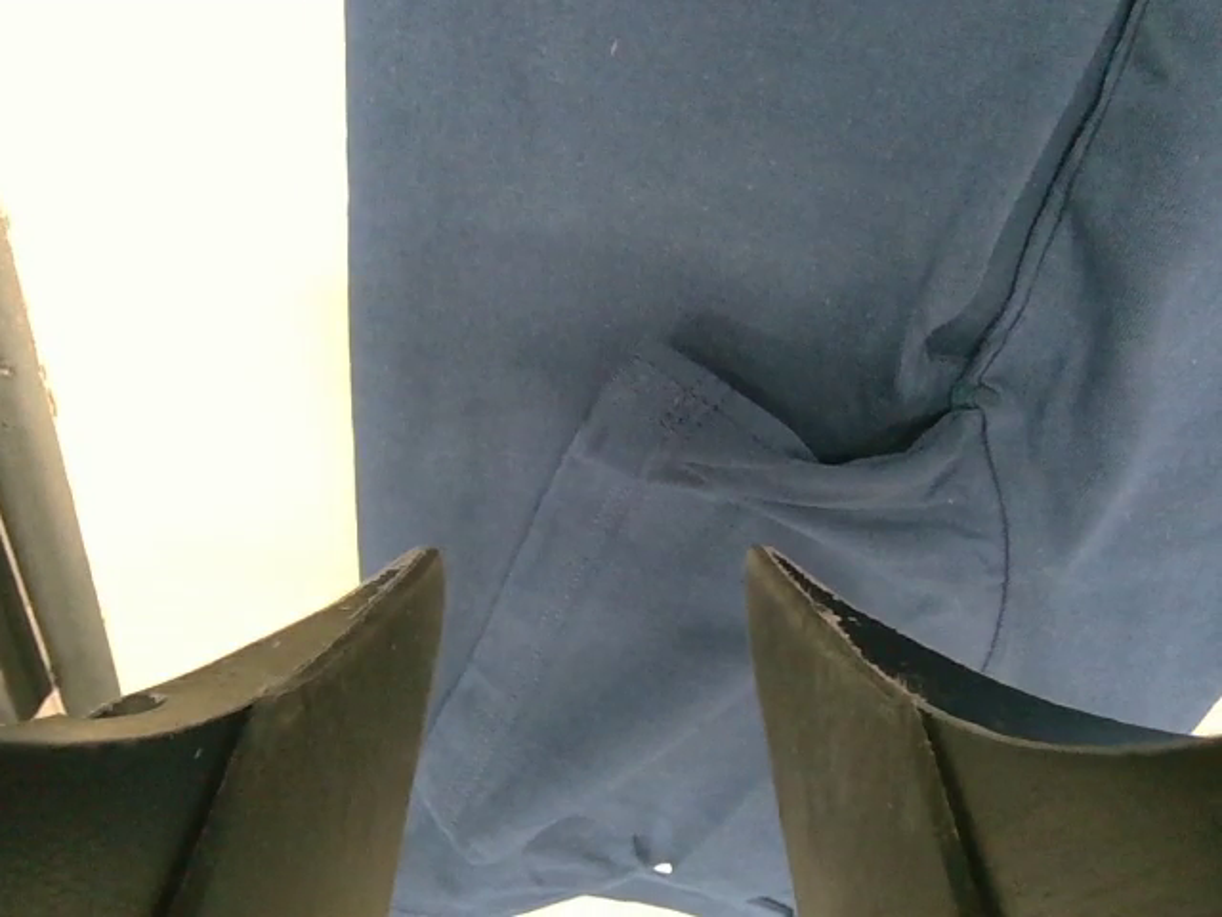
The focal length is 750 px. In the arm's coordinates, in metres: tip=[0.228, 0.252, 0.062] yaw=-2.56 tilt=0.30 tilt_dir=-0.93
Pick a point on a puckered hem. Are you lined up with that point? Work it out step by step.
Puckered hem: at (640, 411)
Where the gripper would land: (597, 443)
Error right in the picture ≈ 0.010 m
Error up in the picture ≈ 0.009 m
Picture right, in the arm's axes = (cos(yaw), sin(yaw)) = (cos(-2.56), sin(-2.56)) = (-0.836, -0.549)
Picture up, in the arm's axes = (-sin(yaw), cos(yaw)) = (0.549, -0.836)
Move = error right * picture right + error up * picture up = 0.010 * (-0.836, -0.549) + 0.009 * (0.549, -0.836) = (-0.003, -0.013) m
Target = tip + move = (0.228, 0.252) + (-0.003, -0.013) = (0.225, 0.239) m
Length of the move = sqrt((-0.003)^2 + (-0.013)^2) = 0.013 m
Lined up (within 0.02 m)? 0.013 < 0.02, so yes
